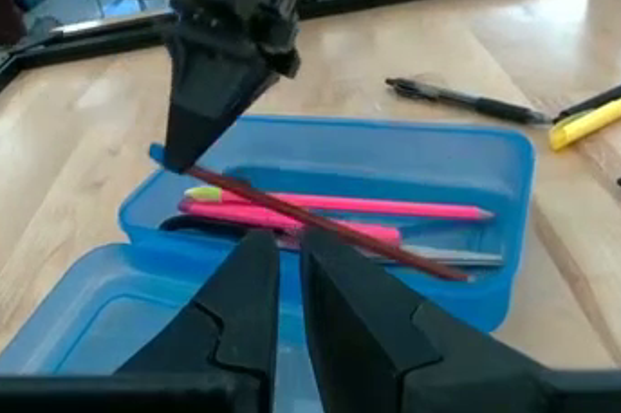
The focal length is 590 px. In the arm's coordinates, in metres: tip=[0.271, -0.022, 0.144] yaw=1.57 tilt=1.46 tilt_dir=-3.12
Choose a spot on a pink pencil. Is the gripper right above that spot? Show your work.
Pink pencil: pixel (363, 206)
Going straight down, the gripper lands: below the image
Offset right in the image ≈ 0.047 m
Offset up in the image ≈ 0.209 m
Image right, in the arm's axes = (cos(yaw), sin(yaw)) = (cos(1.57), sin(1.57)) = (0.001, 1.000)
Image up, in the arm's axes = (-sin(yaw), cos(yaw)) = (-1.000, 0.001)
Move = offset right × image right + offset up × image up = 0.047 × (0.001, 1.000) + 0.209 × (-1.000, 0.001) = (-0.209, 0.047) m
Goal = tip + move = (0.271, -0.022) + (-0.209, 0.047) = (0.062, 0.025) m
Length of the move = √((-0.209)² + 0.047²) = 0.214 m
Lined up (within 0.02 m)? 0.214 ≥ 0.02, so no
